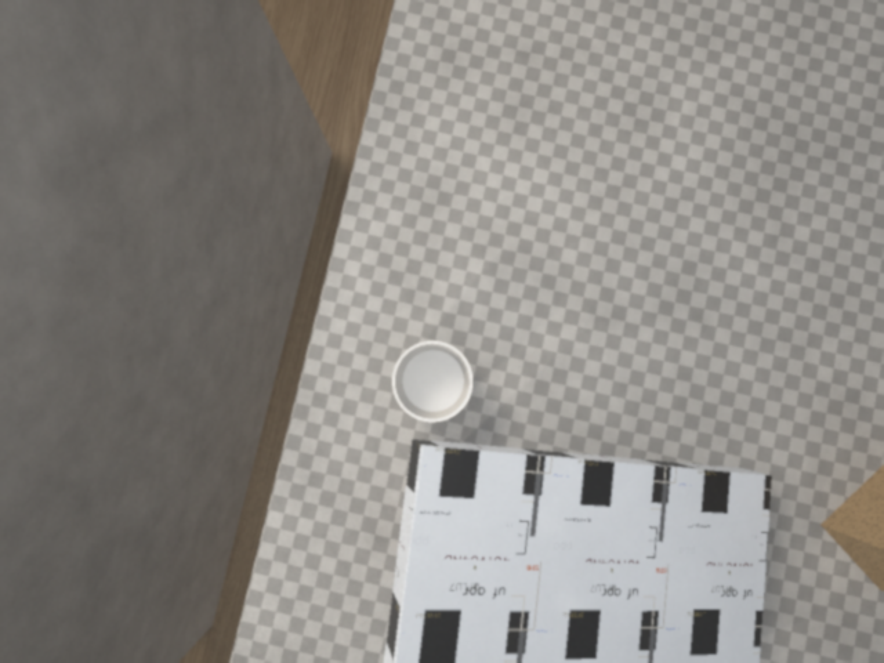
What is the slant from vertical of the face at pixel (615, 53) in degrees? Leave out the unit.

90

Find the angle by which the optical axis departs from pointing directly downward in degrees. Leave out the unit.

5

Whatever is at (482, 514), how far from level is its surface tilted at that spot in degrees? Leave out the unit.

16

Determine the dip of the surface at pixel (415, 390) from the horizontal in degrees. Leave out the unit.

1

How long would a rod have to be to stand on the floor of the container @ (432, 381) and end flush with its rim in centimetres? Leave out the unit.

4

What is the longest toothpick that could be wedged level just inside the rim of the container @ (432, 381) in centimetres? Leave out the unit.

5

